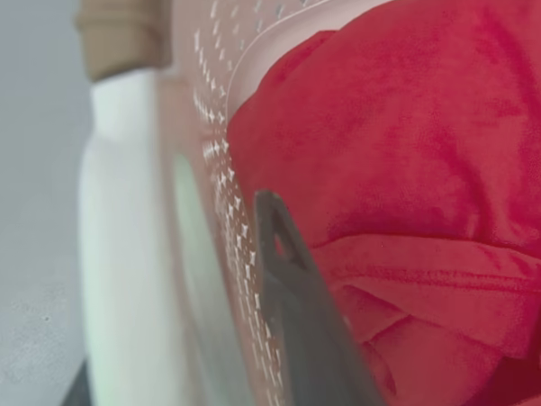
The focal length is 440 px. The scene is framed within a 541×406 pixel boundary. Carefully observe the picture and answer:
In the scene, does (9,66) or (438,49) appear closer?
(438,49)

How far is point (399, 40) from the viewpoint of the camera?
197 mm

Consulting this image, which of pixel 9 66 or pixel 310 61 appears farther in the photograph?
pixel 9 66

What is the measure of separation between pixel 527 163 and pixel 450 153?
3.3cm

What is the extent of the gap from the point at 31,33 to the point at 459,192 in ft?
0.951

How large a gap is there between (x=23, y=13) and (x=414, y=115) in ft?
0.898

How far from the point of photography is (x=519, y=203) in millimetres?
194

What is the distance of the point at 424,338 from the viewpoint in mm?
196

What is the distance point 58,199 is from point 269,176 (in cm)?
16.2

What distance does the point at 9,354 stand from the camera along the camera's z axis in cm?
27.6

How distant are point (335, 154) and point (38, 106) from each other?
214 millimetres

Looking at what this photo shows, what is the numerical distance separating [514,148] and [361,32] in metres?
0.083

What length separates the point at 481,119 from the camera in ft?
0.630

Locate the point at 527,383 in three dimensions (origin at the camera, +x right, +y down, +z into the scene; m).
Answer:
(0.108, 0.076, 0.195)

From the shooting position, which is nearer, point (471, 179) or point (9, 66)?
point (471, 179)

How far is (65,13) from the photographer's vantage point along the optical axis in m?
0.289

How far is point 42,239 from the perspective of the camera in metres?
0.280

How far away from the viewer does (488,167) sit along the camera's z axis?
191mm

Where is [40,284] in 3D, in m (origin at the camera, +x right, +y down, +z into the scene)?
(-0.148, 0.053, 0.277)

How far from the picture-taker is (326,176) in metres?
0.195

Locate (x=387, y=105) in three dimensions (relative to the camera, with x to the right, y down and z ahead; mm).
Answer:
(50, -42, 192)
